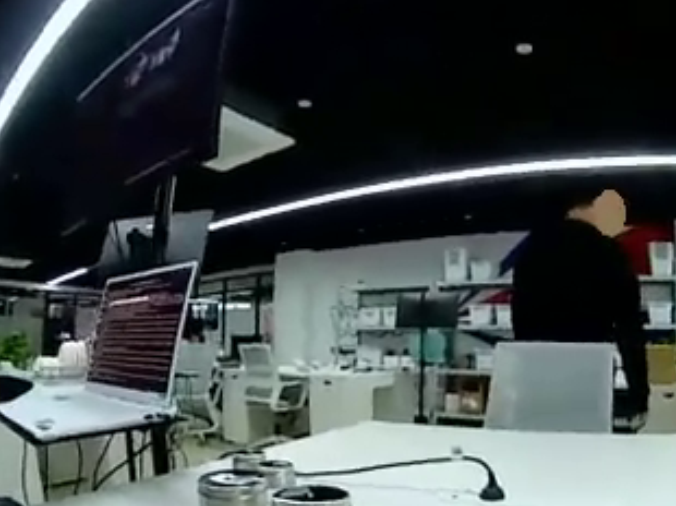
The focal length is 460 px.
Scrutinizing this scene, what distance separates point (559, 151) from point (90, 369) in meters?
3.935

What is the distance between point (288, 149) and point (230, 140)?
25.42 inches

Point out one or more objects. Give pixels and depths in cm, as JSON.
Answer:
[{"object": "gooseneck microphone", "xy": [491, 494], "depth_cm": 55.8}]

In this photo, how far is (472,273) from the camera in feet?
17.841

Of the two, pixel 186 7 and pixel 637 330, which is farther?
pixel 637 330

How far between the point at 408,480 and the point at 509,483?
17.0 cm

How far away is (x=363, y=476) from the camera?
724mm

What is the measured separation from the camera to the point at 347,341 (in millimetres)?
5634

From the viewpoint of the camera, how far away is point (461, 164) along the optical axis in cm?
421.4

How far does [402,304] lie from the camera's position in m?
4.316

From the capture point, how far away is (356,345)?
5.597m

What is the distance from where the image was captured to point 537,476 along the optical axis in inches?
26.00

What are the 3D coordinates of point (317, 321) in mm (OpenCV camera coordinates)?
(-272, 869, 5888)

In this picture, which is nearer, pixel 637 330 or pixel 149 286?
pixel 149 286

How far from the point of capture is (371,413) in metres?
3.692

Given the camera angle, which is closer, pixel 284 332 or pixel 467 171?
pixel 467 171

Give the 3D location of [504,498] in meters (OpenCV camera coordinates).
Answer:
(0.228, 0.347, 0.553)

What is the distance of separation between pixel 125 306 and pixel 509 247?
202.77 inches
